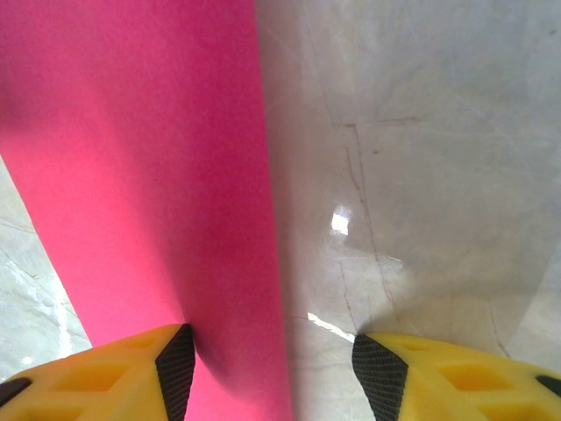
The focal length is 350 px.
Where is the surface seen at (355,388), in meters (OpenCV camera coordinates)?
(0.023, 0.051, 0.098)

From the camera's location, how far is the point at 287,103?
6.3 cm

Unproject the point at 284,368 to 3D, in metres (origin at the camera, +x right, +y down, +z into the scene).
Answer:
(0.002, 0.047, 0.102)

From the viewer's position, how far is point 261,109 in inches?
2.56

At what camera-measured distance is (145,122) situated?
0.071m

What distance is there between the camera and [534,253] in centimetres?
6.2

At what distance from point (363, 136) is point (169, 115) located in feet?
0.124

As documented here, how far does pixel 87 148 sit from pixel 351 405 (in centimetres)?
10.2

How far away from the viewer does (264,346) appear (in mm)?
94

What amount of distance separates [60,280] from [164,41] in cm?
9.9

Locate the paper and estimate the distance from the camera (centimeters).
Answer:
(149,175), 7.8 centimeters

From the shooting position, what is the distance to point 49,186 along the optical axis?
94mm

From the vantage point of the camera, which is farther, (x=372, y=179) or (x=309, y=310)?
(x=309, y=310)

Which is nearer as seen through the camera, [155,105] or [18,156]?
[155,105]

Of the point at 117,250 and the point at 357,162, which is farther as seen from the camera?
the point at 117,250

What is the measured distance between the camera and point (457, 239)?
66 mm

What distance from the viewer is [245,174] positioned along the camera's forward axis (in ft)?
0.232

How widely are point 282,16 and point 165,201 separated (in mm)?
46
